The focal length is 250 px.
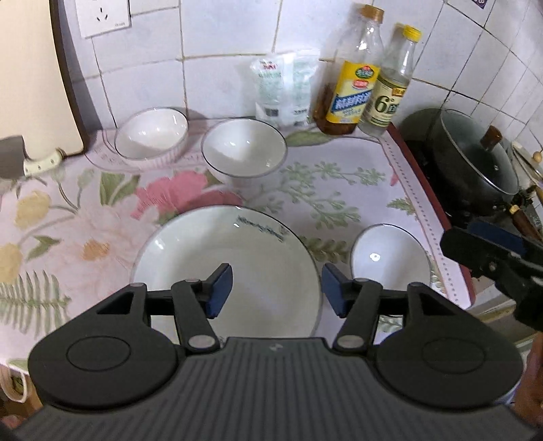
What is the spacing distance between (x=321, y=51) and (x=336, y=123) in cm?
14.1

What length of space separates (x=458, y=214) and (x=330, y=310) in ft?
1.27

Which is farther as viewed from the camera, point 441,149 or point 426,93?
point 426,93

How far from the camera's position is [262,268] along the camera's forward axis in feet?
1.02

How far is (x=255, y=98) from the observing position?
44.5 centimetres

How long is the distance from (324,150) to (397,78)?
202mm

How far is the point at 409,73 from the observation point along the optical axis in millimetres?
375

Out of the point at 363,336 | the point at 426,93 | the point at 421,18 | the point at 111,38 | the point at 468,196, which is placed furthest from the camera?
the point at 426,93

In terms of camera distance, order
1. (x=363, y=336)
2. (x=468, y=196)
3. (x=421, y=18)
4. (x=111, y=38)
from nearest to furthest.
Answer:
(x=363, y=336) < (x=111, y=38) < (x=421, y=18) < (x=468, y=196)

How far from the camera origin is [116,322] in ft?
0.20

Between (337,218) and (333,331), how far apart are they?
16.6 centimetres

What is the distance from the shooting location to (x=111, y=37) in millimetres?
266

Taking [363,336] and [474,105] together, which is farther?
[474,105]

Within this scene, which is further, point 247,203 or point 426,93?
point 426,93

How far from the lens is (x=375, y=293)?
87mm

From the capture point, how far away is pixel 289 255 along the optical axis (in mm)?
292

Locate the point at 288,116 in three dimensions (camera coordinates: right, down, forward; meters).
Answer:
(0.026, -0.164, 0.429)

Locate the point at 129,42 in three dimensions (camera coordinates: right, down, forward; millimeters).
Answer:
(-227, -262, 288)

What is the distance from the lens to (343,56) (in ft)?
1.18

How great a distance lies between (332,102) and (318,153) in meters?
0.10

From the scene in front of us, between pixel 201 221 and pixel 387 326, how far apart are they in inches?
10.95

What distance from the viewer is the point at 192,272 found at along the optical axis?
0.29m

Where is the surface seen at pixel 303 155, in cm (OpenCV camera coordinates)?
(5.1, -9.2, 43.2)
